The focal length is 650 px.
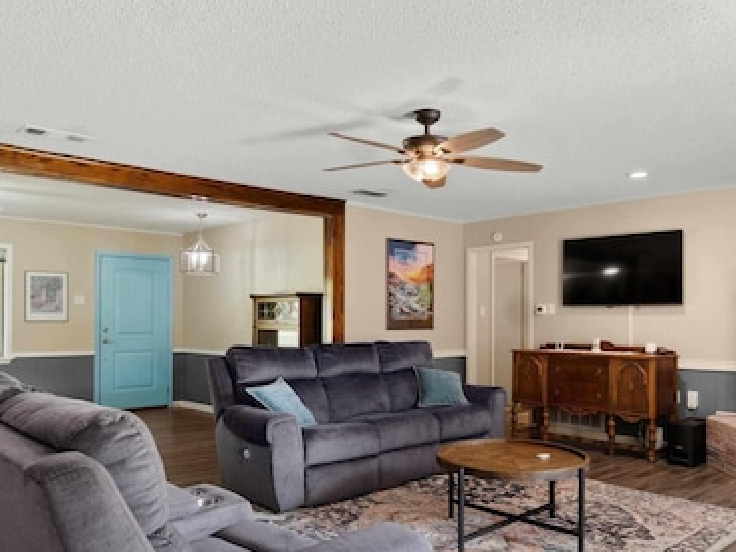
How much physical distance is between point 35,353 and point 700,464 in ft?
23.0

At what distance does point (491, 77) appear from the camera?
10.3ft

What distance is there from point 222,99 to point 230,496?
6.83ft

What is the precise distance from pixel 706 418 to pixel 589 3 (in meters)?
4.08

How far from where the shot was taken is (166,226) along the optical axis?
326 inches

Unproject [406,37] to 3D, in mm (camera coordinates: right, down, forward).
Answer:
(164, -960, 2726)

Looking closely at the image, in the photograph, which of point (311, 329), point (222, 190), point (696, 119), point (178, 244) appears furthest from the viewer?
point (178, 244)

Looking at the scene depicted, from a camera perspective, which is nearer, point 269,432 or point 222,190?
point 269,432

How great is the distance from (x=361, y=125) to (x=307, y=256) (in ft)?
11.0

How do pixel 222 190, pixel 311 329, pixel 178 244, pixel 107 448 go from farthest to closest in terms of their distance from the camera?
pixel 178 244, pixel 311 329, pixel 222 190, pixel 107 448

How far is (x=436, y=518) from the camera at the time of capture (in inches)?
145

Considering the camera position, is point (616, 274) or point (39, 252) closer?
point (616, 274)

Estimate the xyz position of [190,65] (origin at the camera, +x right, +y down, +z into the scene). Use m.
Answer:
(-0.80, -0.95, 3.13)

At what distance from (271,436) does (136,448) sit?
2.49 meters

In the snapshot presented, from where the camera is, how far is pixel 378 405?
505 centimetres

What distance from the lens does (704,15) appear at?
246 cm

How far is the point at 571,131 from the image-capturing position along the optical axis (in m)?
4.01

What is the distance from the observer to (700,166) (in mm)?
4771

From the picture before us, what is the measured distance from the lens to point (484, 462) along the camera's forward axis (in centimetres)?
323

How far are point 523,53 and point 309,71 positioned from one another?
3.21 ft

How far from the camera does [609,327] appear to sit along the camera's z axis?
6.16m

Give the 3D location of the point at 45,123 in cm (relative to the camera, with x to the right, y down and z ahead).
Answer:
(-188, -88, 404)

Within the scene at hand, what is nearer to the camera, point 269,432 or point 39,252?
point 269,432
